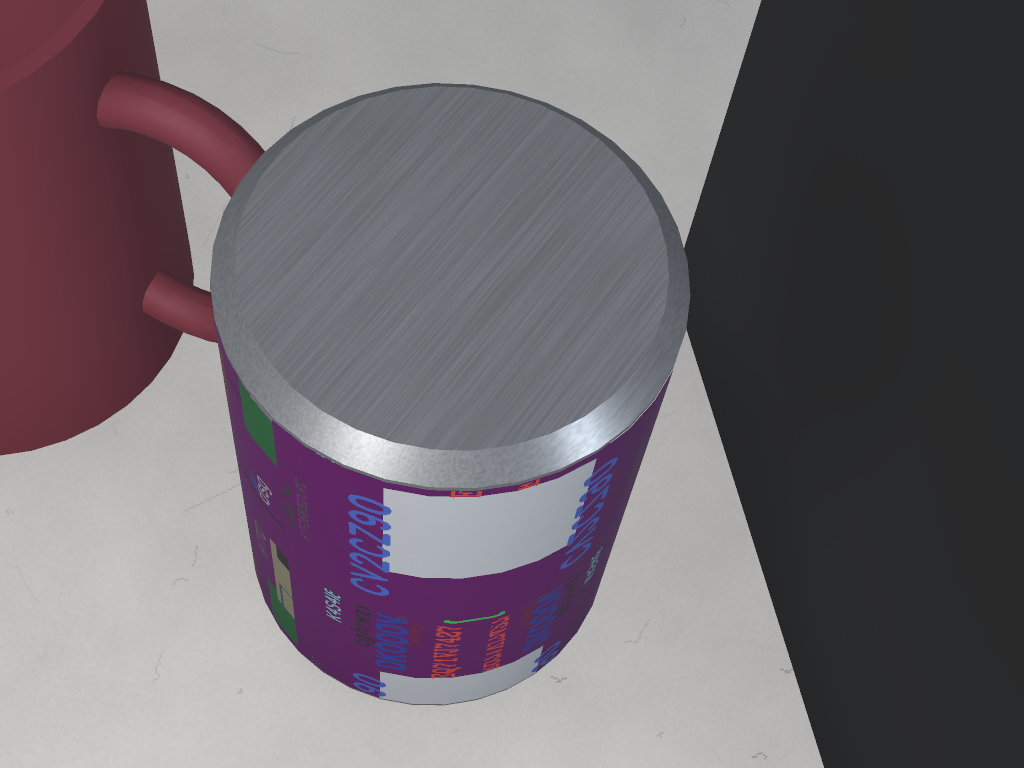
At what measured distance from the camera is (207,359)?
0.35 meters

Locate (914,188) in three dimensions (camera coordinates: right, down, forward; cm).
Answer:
(6.1, -3.0, 23.8)

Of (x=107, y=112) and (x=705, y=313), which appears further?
(x=705, y=313)

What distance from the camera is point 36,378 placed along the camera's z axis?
0.32m

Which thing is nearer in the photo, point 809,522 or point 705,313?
point 809,522

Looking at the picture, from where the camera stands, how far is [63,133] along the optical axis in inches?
10.46

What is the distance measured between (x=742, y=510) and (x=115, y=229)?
0.15 meters

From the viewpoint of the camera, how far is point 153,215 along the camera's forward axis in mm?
313

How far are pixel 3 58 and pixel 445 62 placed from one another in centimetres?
10.9

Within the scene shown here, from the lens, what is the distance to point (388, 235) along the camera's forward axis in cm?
24.1

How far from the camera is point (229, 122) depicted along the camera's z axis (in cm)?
27.0

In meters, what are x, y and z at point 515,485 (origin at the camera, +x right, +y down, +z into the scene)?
(0.001, 0.015, 0.228)

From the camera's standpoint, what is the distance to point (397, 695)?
311 millimetres

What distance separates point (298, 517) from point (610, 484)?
0.05 metres

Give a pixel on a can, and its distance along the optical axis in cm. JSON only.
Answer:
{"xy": [442, 379], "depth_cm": 23.0}

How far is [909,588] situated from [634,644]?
8.0 cm

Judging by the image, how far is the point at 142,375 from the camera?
34.4 cm

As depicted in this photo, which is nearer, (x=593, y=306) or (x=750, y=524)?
(x=593, y=306)
